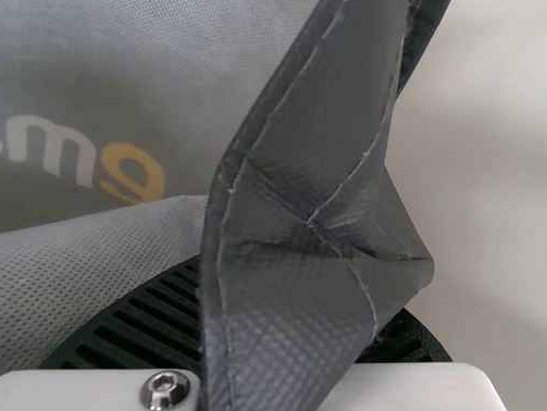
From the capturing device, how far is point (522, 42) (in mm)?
387

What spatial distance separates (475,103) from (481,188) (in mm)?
82

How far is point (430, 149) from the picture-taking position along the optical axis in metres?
0.409

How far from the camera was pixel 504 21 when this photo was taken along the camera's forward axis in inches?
15.76

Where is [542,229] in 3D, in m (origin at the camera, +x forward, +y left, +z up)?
(0.351, -0.229, -0.021)

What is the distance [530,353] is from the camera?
13.38 inches

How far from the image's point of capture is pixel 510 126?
0.377 metres

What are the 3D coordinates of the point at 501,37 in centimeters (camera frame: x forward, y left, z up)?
(39.7, -21.4, 15.8)

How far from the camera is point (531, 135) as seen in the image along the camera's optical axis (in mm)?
367

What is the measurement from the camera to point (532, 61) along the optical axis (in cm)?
37.9

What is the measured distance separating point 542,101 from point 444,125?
84mm

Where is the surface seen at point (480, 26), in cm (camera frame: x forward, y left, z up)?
(40.9, -19.9, 17.2)

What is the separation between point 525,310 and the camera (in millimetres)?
346

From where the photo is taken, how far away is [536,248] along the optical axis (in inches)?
13.79
